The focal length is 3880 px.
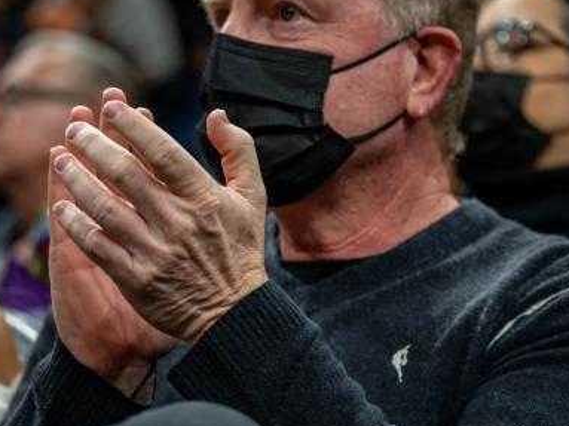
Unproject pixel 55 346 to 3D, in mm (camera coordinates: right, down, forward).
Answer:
(-271, 159, 4596)

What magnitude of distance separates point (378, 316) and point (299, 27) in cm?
48

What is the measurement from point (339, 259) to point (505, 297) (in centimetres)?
47

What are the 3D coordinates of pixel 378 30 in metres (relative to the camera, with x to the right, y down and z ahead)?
(0.13, -0.24, 5.21)

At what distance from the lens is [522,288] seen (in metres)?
4.76

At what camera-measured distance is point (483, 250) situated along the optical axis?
5.01 meters

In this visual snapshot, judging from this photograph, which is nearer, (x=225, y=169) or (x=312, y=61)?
(x=225, y=169)

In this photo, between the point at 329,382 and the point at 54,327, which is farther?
the point at 54,327

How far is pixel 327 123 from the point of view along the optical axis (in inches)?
202

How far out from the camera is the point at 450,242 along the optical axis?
16.6ft

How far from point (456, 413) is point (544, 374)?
0.22 meters

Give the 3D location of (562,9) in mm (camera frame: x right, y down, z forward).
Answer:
(516, -378, 7231)

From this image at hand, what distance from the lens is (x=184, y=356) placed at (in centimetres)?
417

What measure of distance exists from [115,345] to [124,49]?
14.5m

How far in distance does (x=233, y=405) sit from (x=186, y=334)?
12 centimetres

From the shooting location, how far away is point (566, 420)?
4.43 m

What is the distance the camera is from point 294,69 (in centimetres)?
512

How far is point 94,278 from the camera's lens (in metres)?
4.59

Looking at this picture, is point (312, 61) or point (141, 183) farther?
point (312, 61)

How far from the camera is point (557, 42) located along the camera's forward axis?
713 centimetres

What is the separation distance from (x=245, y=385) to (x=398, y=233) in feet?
3.70
